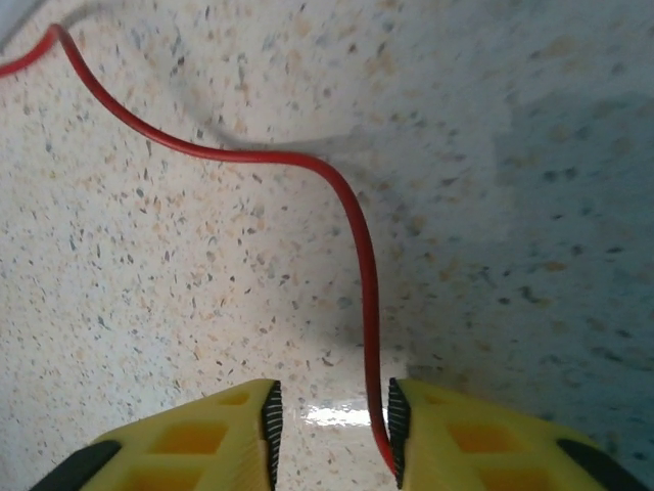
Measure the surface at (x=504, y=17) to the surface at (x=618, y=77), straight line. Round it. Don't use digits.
two centimetres
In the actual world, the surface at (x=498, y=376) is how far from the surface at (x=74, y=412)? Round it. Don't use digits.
eighteen centimetres
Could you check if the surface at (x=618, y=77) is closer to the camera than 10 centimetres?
yes
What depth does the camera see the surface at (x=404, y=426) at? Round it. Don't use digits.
eight centimetres
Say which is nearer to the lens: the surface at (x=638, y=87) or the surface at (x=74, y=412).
the surface at (x=638, y=87)
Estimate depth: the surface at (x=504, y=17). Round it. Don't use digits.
seven centimetres
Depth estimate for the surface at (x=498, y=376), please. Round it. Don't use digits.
nine centimetres
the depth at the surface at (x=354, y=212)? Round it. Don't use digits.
nine centimetres
